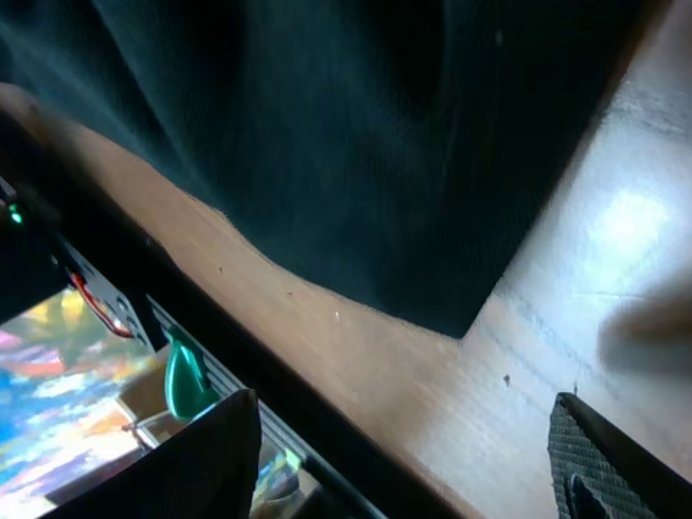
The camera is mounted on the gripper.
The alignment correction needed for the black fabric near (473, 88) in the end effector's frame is one centimetre to the right and seven centimetres up.
